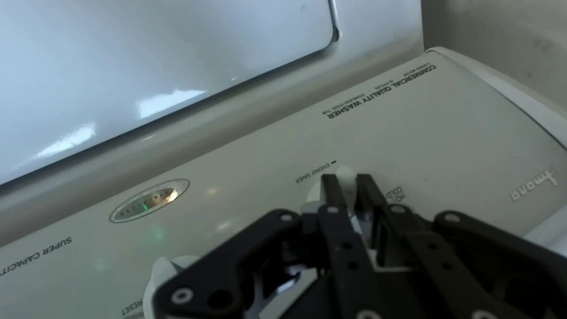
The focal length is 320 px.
depth at the spot at (455, 18):
0.323 m
more remote of the spot at (109, 200) and the spot at (329, 192):
The spot at (109, 200)
the spot at (455, 18) to the spot at (109, 200) dist:
0.345 m
3D dist the spot at (71, 176) to the spot at (35, 115):
0.043 m
3D dist the spot at (462, 182) to the spot at (329, 192):
0.103 m
depth at the spot at (167, 98):
0.220 m
the spot at (71, 176) camera range:
0.213 m
